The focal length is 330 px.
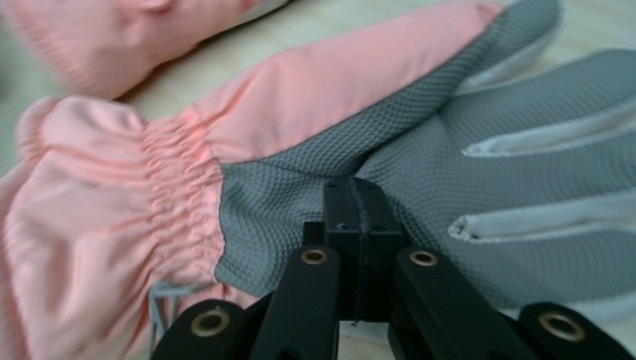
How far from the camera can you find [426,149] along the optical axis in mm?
134

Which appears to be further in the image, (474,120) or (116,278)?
(474,120)

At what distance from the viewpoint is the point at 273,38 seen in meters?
0.187

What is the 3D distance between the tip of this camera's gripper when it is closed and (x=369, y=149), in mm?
29

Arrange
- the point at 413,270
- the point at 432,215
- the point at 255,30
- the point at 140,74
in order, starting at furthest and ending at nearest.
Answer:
the point at 255,30, the point at 140,74, the point at 432,215, the point at 413,270

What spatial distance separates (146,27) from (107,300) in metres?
0.128

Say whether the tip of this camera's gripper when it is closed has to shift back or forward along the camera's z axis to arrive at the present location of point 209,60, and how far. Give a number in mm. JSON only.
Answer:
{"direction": "forward", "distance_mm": 74}

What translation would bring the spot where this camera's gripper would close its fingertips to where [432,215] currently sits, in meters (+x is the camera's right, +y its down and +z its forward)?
(0.031, 0.006, -0.001)

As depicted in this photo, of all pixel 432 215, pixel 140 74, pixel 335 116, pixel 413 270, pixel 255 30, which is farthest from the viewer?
pixel 255 30

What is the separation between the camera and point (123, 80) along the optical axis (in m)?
0.166

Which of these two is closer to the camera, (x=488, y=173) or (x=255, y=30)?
(x=488, y=173)

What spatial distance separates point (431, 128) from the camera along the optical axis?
14.2 cm

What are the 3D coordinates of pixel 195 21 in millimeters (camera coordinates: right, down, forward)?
(-65, -84, 172)

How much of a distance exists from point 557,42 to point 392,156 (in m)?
0.103

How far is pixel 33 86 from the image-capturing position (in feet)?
0.662

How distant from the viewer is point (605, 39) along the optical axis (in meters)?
0.151

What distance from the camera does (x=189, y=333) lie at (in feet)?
0.175

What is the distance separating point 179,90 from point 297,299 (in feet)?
0.516

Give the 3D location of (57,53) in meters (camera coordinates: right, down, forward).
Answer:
(-0.118, -0.058, 0.147)

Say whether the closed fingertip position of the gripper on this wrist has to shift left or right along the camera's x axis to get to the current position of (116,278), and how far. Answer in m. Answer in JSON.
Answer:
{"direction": "left", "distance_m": 0.080}

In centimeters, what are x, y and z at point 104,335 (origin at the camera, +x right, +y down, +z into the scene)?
(-7.2, 5.3, 10.9)

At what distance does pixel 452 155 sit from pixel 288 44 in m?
0.109

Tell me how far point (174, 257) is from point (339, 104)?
0.287 ft

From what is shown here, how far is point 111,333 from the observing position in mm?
110

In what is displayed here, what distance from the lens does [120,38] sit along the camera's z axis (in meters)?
0.157

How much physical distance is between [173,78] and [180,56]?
0.018 metres

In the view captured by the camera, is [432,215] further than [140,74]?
No
